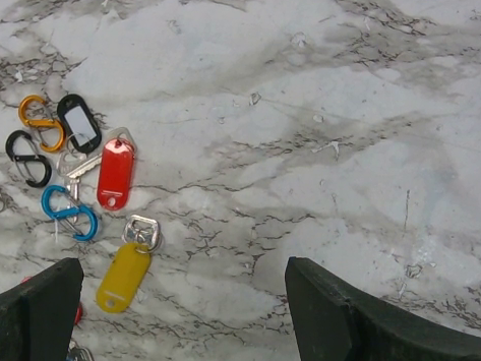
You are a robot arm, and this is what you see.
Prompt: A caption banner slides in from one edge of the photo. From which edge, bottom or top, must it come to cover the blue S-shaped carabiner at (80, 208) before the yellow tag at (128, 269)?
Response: Top

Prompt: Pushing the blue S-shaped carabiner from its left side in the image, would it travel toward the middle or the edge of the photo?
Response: The middle

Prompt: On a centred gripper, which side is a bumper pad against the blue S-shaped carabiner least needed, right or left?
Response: Right

